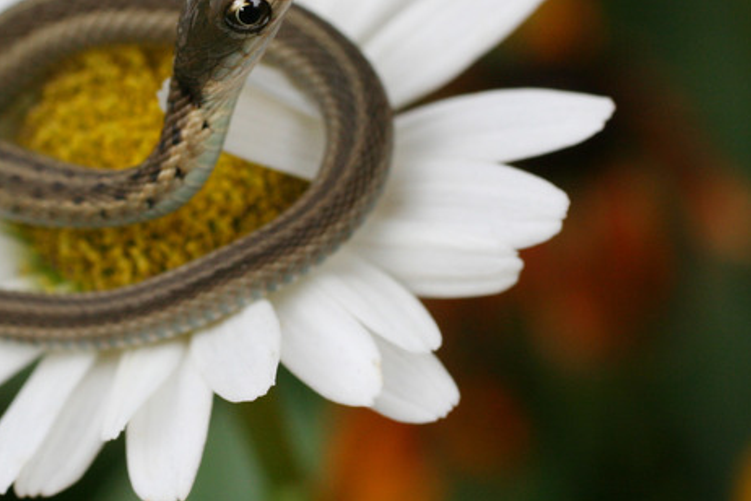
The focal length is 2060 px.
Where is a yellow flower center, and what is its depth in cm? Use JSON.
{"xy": [121, 137], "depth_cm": 17.7}
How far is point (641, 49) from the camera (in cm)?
23.4
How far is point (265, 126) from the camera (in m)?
0.171
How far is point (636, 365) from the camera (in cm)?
21.1
